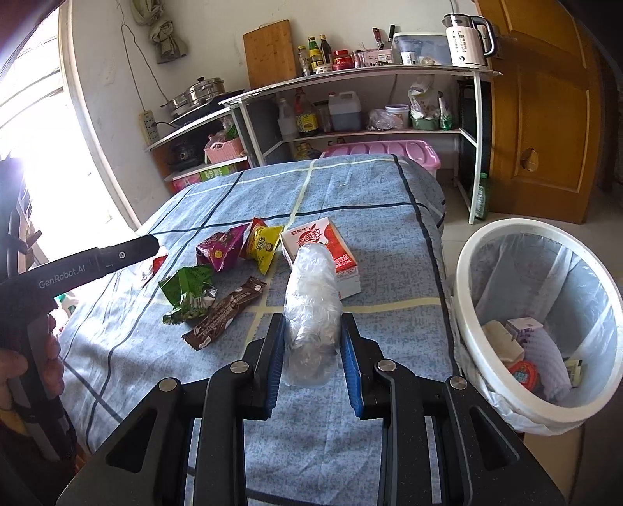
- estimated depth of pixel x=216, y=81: 953 millimeters
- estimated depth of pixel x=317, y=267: 121 millimeters
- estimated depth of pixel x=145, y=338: 211 millimeters
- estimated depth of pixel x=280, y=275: 235 millimeters
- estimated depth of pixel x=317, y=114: 1101 millimeters
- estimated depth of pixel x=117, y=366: 181 millimeters
